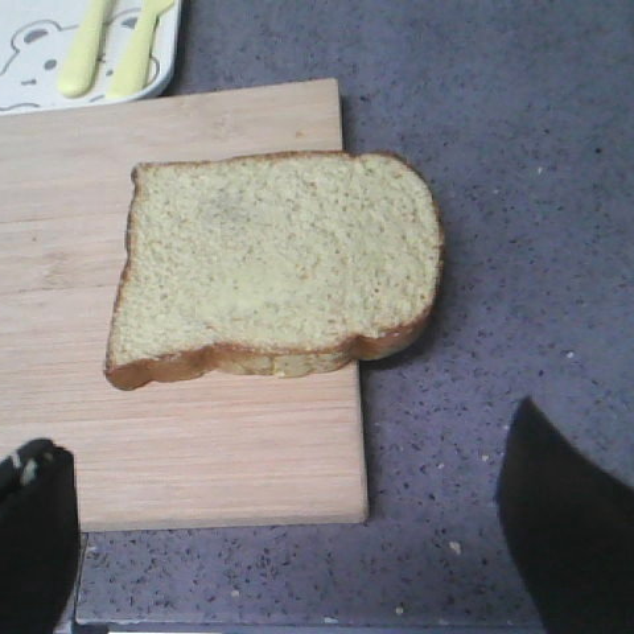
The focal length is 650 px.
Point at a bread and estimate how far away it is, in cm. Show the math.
Position in the image: (284, 264)
Edge pixels: (122, 277), (440, 252)
Size in the image = sqrt((440 - 122)**2 + (277 - 252)**2) = 319 px
Actual size ~ 13.8 cm
Distance = focal length * actual size / size in the image = 650 * 13.8 / 319 = 28.1 cm
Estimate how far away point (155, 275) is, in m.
0.288
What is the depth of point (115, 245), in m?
0.323
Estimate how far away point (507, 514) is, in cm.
11.3
